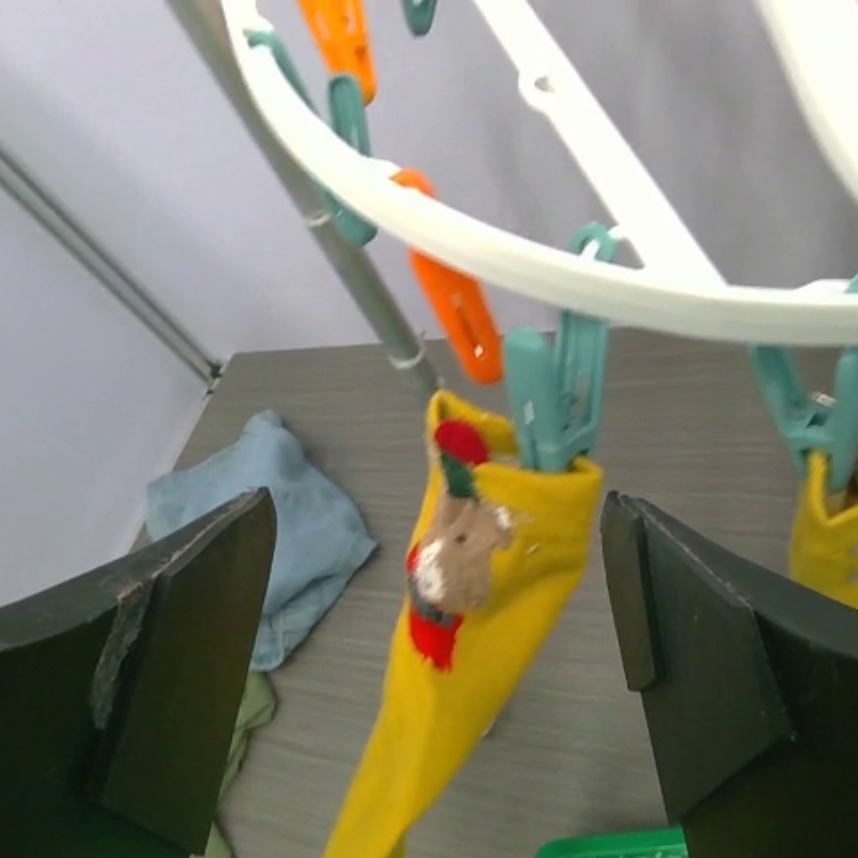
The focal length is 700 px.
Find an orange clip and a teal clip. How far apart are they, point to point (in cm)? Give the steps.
Orange clip: at (338, 49), depth ≈ 28.3 cm
Teal clip: at (824, 424), depth ≈ 19.0 cm
Gap in the image plane ≈ 21.3 cm
Depth gap = 28.3 - 19.0 = 9.3 cm
Total distance = √(gap in the image plane² + depth gap²) = √(21.3² + 9.3²) = 23.2 cm
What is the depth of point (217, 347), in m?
1.01
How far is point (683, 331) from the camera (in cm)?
16.9
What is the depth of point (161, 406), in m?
0.98
